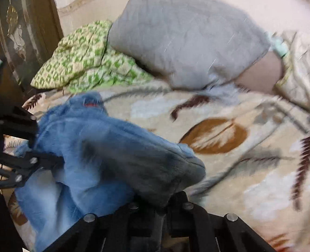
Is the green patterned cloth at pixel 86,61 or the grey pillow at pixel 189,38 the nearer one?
Going with the grey pillow.
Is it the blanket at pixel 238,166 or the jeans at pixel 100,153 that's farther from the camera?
The blanket, I'd say.
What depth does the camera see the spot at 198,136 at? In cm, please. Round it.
Depth: 29 cm.
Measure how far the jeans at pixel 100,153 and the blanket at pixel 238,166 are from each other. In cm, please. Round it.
Roughly 23 cm.
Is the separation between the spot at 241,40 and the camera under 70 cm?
yep
